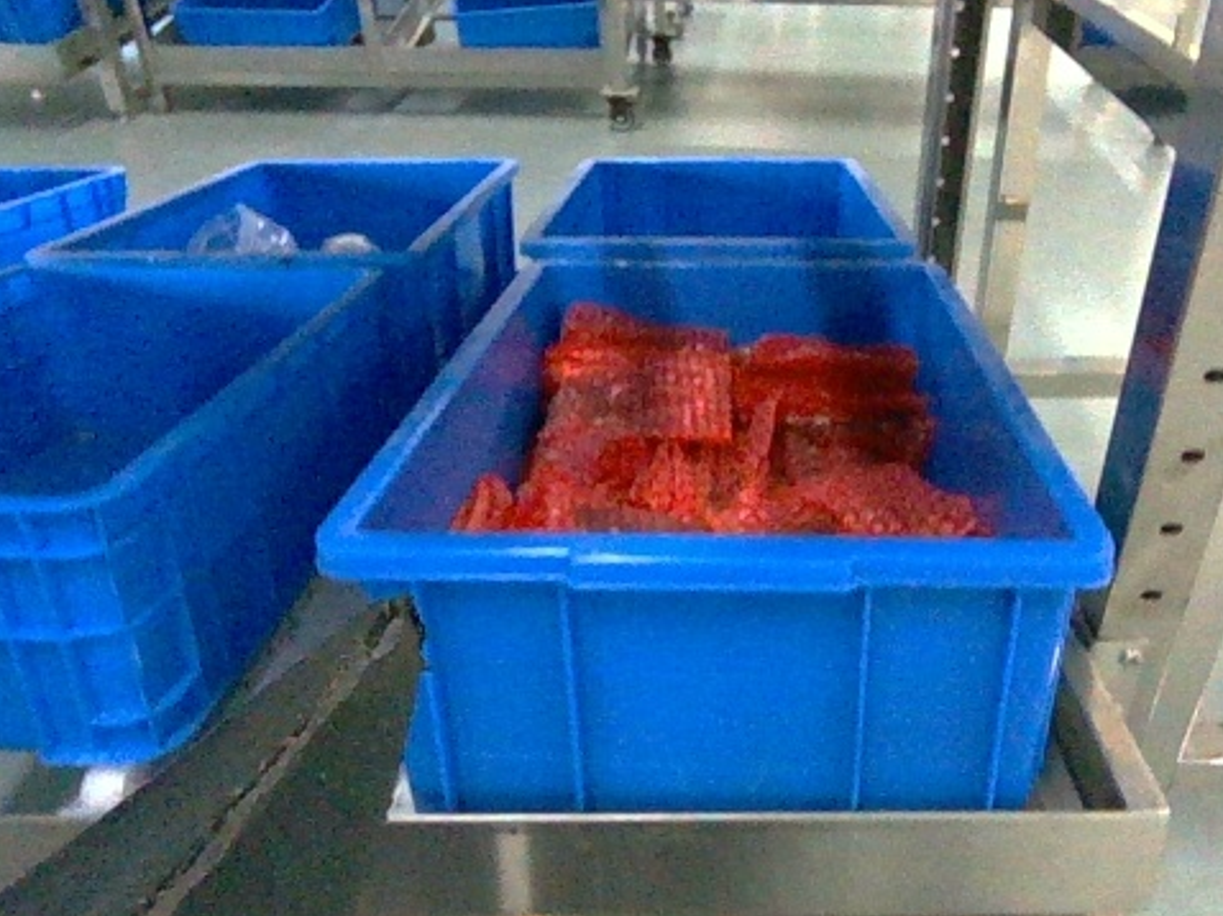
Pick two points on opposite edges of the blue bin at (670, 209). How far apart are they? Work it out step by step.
Physical span: about 34.4 cm
Endpoints: (551, 209), (891, 209)
Span in the image = 891 - 551 = 340 px
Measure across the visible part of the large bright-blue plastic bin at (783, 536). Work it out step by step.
Physical span: about 34.4 cm
Endpoints: (321, 536), (1106, 536)
Span in the image = 1106 - 321 = 785 px
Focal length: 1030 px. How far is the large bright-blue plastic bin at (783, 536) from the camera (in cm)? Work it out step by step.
Depth = focal length * physical span / span in the image = 1030 * 34.4 / 785 = 45.1 cm
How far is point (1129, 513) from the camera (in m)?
0.57
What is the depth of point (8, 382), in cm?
84.1
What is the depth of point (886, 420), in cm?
79.7
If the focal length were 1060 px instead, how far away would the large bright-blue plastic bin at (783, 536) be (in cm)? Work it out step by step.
Depth = focal length * physical span / span in the image = 1060 * 34.4 / 785 = 46.5 cm
